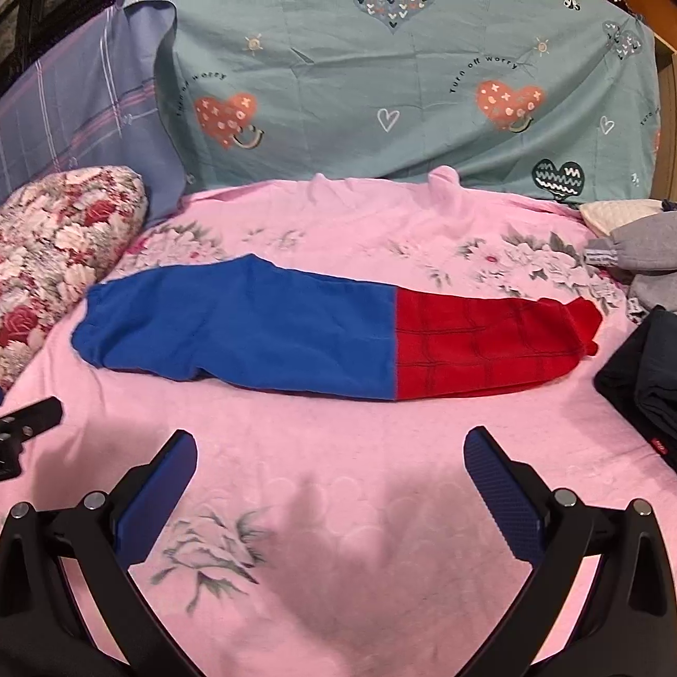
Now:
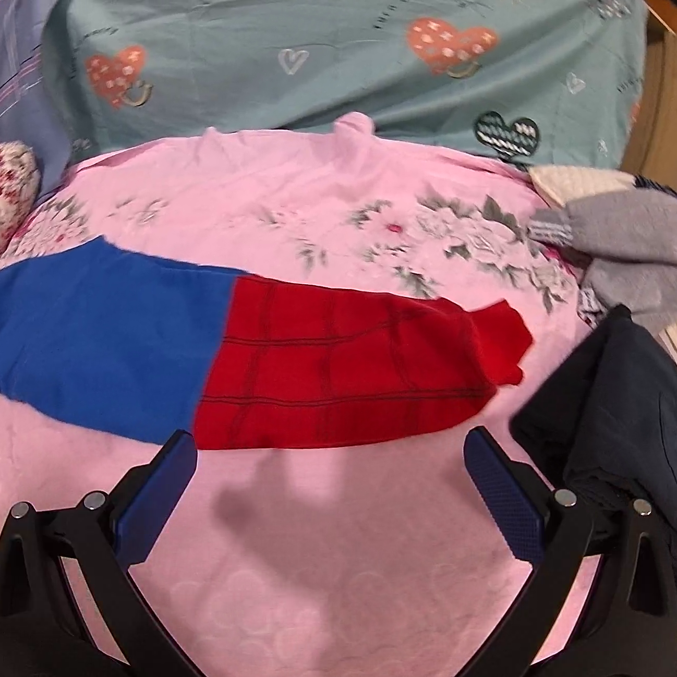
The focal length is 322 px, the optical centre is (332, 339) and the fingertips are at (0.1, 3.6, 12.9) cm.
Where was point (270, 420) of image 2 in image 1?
[454, 374]
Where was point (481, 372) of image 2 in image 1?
[578, 339]
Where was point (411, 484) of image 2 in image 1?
[543, 415]
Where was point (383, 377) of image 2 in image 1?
[517, 348]
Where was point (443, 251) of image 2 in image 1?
[528, 275]
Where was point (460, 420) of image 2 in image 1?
[567, 371]
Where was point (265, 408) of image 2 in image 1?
[446, 368]
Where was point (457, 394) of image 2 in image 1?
[564, 354]
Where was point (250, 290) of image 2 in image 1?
[407, 297]
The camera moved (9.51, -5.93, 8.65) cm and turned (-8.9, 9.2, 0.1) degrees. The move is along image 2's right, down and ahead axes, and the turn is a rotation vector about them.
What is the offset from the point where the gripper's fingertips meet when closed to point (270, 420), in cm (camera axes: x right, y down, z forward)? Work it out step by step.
Match in image 1: (454, 374)
Lens distortion: too large to triangulate
Depth by eye ≈ 18.1 cm
Right of the camera ≈ -3.6 cm
Down from the camera ≈ 4.7 cm
Offset = (right, down, depth) - fingertips = (-3.6, 4.7, 18.1) - (0.1, 3.6, 12.9) = (-3.7, 1.1, 5.2) cm
If I closed now, would that point be between the fingertips? no
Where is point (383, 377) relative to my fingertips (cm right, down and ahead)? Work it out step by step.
Match in image 1: (517, 348)
Lens distortion: large, but it has little effect on this depth
With the camera's turn undone = (517, 348) rotated by (8.9, -9.2, -0.1) degrees = (455, 299)
Disparity in y = 299 - 377 = -78 px
Pixels from centre = 299 - 339 = -40 px
Depth = (focal length * move down - pixels from centre * move ahead) / disparity = (322 * (-5.93) - (-40) * 8.65) / (-78) = (-1909.46 - (-346)) / (-78) = -1563.46 / (-78) = 20.0 cm
Right of the camera = (x - centre x) * depth / focal length = (383 - 332) * 20.0 / 322 = 3.2 cm
Down from the camera = (y - centre y) * depth / focal length = (377 - 339) * 20.0 / 322 = 2.4 cm
Offset = (right, down, depth) - fingertips = (3.2, 2.4, 20.0) - (0.1, 3.6, 12.9) = (3.1, -1.2, 7.1) cm
If I closed now, would that point be between the fingertips? no
